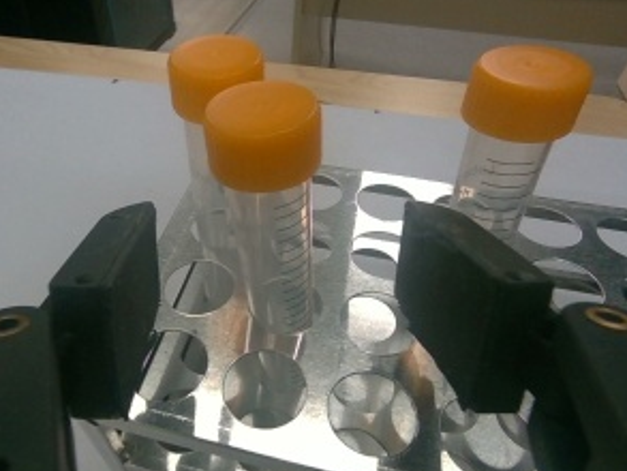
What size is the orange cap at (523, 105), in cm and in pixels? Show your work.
Physical size ~ 1.9 cm
Edge pixels: (515, 140), (538, 48)
Apparent size = sqrt((538 - 515)**2 + (140 - 48)**2) = 95 px
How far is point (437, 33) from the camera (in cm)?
209.9
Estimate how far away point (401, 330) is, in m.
0.111
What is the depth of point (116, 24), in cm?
152.1
